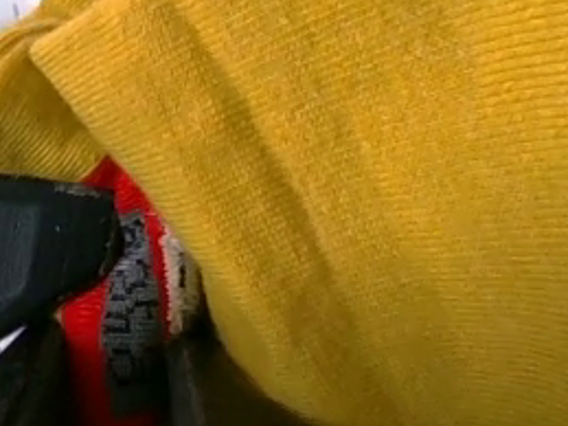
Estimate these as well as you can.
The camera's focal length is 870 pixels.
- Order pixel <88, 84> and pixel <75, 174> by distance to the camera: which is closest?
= pixel <88, 84>
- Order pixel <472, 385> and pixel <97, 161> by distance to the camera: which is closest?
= pixel <472, 385>
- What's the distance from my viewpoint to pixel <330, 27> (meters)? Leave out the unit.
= 0.086
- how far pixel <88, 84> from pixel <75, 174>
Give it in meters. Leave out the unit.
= 0.027
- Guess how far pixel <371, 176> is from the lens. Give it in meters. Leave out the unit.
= 0.090
